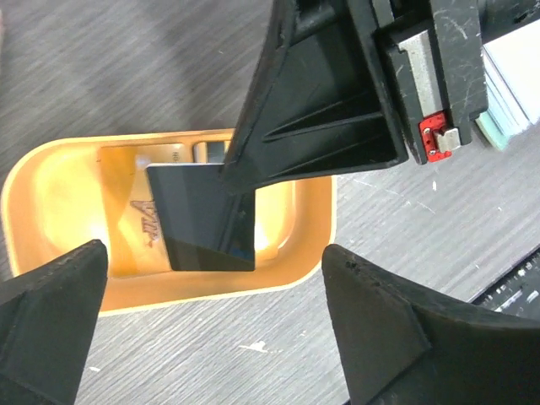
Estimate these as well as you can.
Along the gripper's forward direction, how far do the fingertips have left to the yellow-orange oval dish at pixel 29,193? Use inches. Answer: 2.4 in.
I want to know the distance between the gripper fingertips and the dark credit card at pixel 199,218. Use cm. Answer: 5.0 cm.
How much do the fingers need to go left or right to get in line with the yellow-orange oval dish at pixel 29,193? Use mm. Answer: 109 mm left.
